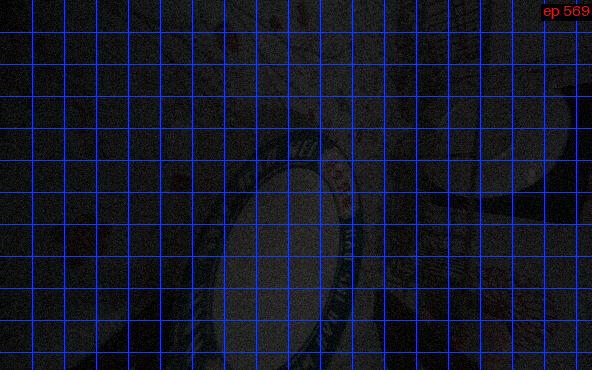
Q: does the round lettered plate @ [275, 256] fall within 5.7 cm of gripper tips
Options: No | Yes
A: Yes
